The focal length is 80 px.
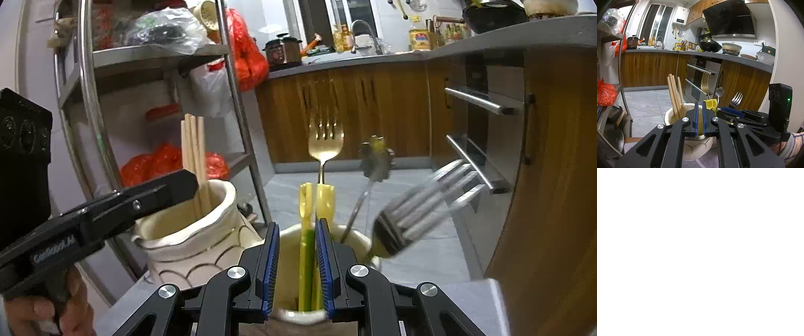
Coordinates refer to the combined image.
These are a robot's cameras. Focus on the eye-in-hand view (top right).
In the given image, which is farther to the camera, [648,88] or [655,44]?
[655,44]

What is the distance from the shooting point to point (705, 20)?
1.163m

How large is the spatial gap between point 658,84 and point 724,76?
1.285 meters

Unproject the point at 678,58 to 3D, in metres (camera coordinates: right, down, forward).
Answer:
(-0.397, -0.505, 1.437)

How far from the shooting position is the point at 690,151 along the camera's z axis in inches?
3.41

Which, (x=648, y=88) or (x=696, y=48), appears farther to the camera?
(x=696, y=48)

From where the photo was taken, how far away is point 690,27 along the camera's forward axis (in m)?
1.586

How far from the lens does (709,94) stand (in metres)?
0.782

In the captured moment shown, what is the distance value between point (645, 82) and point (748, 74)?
61.08 inches

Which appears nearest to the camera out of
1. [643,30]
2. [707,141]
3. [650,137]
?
[650,137]

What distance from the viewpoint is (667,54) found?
1.316 m

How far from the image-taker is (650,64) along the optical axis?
119.4 centimetres

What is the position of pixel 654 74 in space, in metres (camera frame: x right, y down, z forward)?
(-0.835, -0.189, 1.308)

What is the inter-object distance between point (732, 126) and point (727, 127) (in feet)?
0.042

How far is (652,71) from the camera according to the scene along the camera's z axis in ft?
4.126

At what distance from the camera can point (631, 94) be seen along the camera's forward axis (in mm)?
1056

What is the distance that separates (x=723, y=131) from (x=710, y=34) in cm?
169.1
